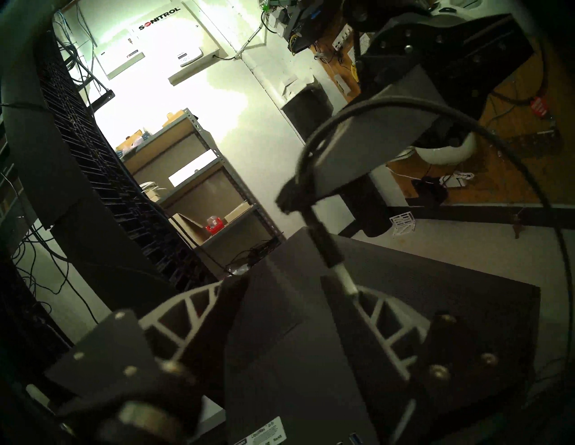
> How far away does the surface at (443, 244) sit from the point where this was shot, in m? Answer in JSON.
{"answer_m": 1.17}
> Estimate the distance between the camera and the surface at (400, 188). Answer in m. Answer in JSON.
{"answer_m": 1.48}
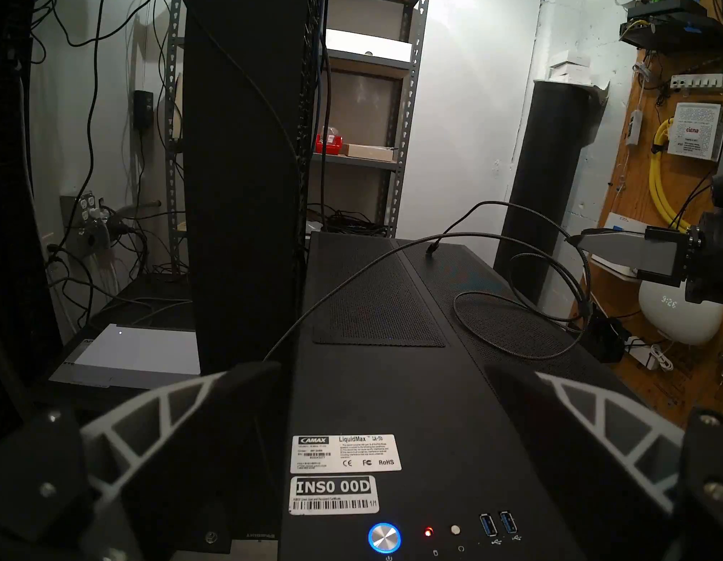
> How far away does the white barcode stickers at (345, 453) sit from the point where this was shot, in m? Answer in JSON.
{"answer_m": 0.23}
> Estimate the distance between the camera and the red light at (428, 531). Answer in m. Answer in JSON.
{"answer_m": 0.18}
